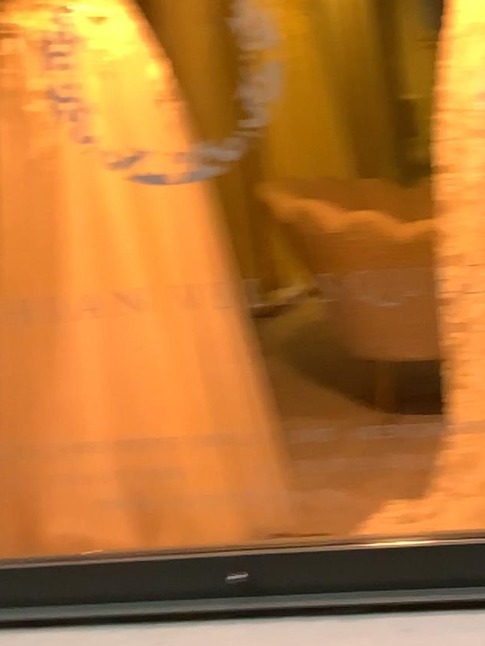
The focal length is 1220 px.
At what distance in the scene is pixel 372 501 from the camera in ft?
8.73

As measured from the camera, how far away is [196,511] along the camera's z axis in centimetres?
243

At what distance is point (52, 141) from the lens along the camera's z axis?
100 inches

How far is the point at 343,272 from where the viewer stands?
3535 mm

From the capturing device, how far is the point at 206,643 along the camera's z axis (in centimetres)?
176

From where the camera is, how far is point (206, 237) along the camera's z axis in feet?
8.73

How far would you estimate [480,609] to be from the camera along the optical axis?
1.70 meters

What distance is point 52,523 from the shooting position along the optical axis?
2.55 m
